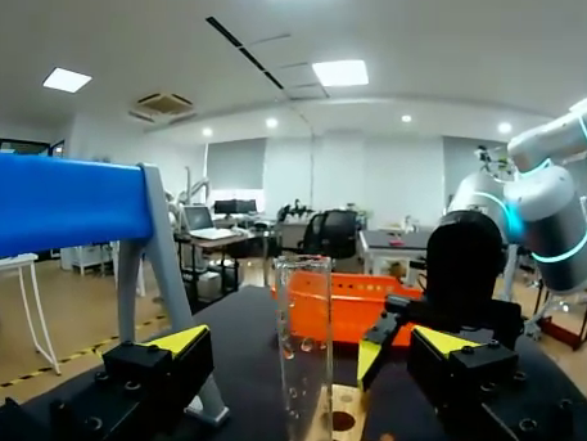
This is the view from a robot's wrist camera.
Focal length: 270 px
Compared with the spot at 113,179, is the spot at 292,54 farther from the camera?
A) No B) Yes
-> B)
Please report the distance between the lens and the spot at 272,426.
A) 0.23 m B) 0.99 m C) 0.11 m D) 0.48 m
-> A)
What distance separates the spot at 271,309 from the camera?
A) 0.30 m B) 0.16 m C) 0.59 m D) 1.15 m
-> C)
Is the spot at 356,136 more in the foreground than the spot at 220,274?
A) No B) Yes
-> A)
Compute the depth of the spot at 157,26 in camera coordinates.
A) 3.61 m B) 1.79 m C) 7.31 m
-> B)
